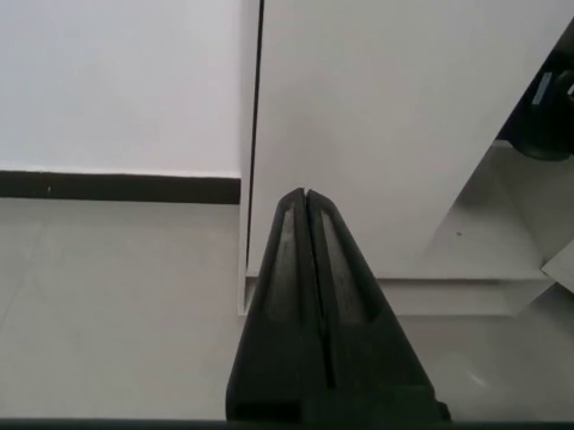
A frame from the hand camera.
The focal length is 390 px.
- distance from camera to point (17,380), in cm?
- Approx. 40.1 centimetres
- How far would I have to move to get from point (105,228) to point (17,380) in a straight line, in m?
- Approx. 0.205 metres
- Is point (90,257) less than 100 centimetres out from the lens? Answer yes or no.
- Yes
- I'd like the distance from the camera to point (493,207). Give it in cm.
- Approx. 50.8 centimetres
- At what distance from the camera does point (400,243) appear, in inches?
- Approx. 14.7 inches
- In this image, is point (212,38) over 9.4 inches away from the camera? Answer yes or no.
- Yes
